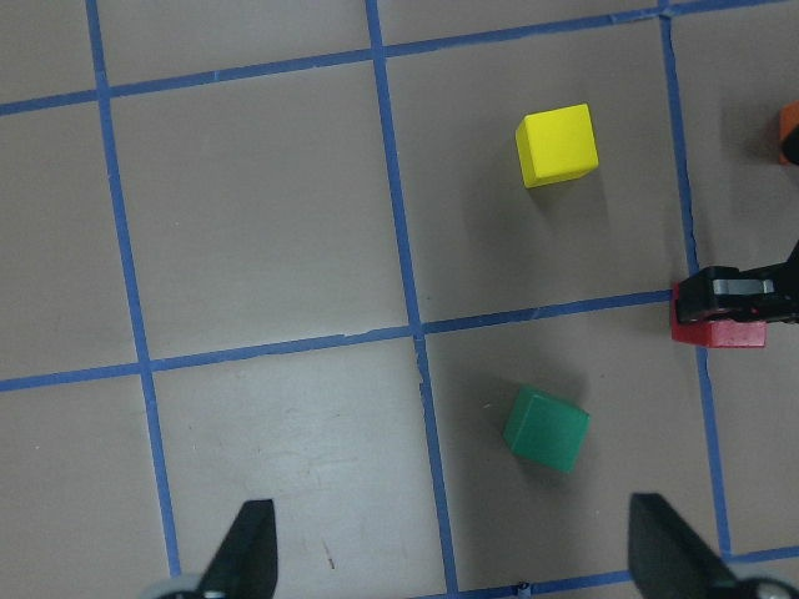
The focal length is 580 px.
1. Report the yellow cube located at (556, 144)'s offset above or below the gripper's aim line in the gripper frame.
Seen from the wrist camera, the yellow cube located at (556, 144) sits off the gripper axis vertically, at 14.5 cm up.
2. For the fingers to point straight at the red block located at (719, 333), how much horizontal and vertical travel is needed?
Lining up the fingers on the red block located at (719, 333) means moving them 22.5 cm to the right and 0.2 cm up.
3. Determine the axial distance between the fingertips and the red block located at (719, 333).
Along the gripper's pointing direction, the red block located at (719, 333) lies ahead of the fingertips by 28.1 cm.
